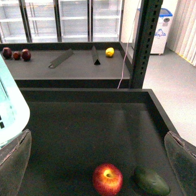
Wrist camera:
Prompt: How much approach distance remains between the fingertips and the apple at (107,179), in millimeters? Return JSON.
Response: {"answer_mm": 187}

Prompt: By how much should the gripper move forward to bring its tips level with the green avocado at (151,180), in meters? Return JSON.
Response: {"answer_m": 0.189}

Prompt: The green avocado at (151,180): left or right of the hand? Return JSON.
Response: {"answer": "right"}

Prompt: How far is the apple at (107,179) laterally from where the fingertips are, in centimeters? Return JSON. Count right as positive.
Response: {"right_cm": 5.1}

